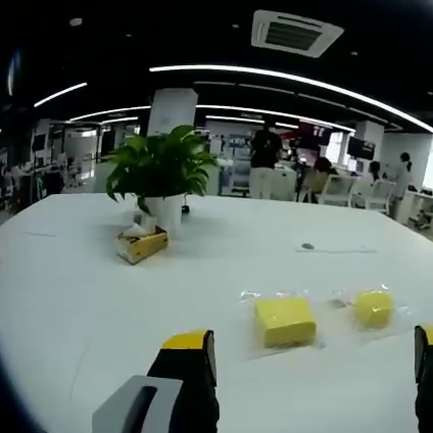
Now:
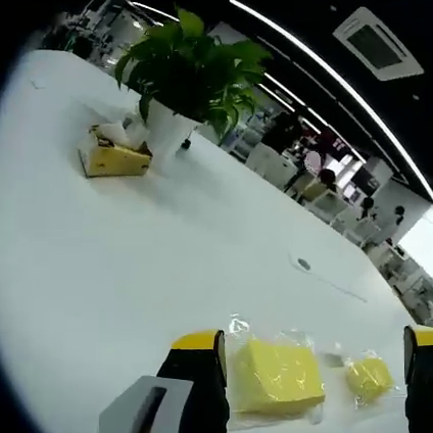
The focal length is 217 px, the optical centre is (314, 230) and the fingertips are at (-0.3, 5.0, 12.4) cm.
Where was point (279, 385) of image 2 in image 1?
[276, 320]
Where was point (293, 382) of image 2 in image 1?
[286, 316]
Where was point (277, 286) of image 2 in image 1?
[283, 269]
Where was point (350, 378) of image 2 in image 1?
[353, 312]
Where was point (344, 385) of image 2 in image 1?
[347, 318]
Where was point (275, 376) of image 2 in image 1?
[273, 315]
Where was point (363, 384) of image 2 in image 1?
[365, 314]
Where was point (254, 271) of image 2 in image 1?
[264, 266]
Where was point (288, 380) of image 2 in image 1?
[283, 316]
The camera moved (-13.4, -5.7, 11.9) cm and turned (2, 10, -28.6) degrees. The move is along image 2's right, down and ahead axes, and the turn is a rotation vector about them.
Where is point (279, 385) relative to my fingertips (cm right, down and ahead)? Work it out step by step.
Same point in image 1: (276, 320)
Lens distortion: too large to triangulate
Depth by eye ≈ 16.1 cm
Right of the camera ≈ -3.2 cm
Down from the camera ≈ 14.2 cm
Offset = (right, down, depth) - fingertips = (-3.2, 14.2, 16.1) - (-0.3, 5.0, 12.4) = (-2.9, 9.2, 3.7) cm
Between the fingers? no
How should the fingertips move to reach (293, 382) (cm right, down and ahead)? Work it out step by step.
Same point in image 1: (286, 316)
Lens distortion: significant, but it mostly cancels in the depth
With the camera's turn undone = (286, 316) rotated by (-2, -10, 28.6) degrees = (204, 294)
Parallax in x = 204 - 293 = -89 px
Pixels from centre = 204 - 314 = -110 px
Depth = (focal length · move right - pixels from centre · move ahead) / parallax = (217 · (-13.4) - (-110) · 11.9) / (-89) = (-2907.8 - (-1309)) / (-89) = -1598.8 / (-89) = 18.0 cm
Right of the camera ≈ -2.1 cm
Down from the camera ≈ 15.3 cm
Offset = (right, down, depth) - fingertips = (-2.1, 15.3, 18.0) - (-0.3, 5.0, 12.4) = (-1.8, 10.3, 5.6) cm
Between the fingers? no
